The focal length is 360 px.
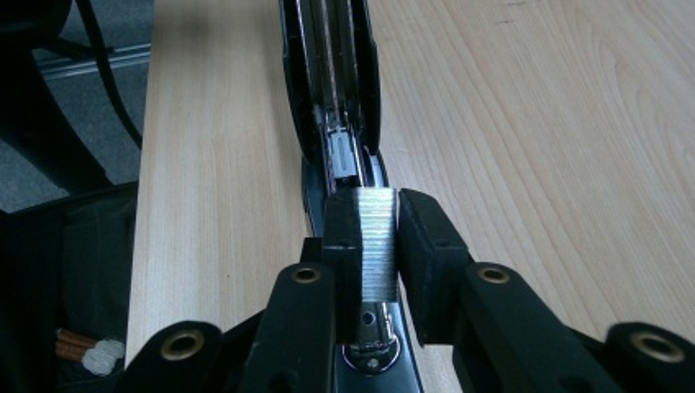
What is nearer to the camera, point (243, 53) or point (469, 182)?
point (469, 182)

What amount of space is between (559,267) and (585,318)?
0.094 feet

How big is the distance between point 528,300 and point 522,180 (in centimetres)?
18.8

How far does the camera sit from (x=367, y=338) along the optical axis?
6.29 inches

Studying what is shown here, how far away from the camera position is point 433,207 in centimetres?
9.3

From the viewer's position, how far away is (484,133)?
0.247m

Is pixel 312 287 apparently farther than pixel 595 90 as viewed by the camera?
No

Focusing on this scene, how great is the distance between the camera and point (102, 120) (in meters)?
1.080

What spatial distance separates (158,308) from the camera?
20.2cm

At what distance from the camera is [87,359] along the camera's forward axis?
26.0 centimetres

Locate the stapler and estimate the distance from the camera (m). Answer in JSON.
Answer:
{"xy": [331, 81], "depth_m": 0.195}

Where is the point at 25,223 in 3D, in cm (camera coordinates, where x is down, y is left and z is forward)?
(2.5, 28.8, 31.7)

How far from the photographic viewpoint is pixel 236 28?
1.012 ft

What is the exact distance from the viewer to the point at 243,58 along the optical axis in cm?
29.2

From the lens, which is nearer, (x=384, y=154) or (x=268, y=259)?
(x=268, y=259)

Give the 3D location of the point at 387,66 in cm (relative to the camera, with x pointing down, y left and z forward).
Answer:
(-10.2, -3.2, 28.0)

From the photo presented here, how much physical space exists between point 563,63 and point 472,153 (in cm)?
11.5

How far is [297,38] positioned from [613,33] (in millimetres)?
268
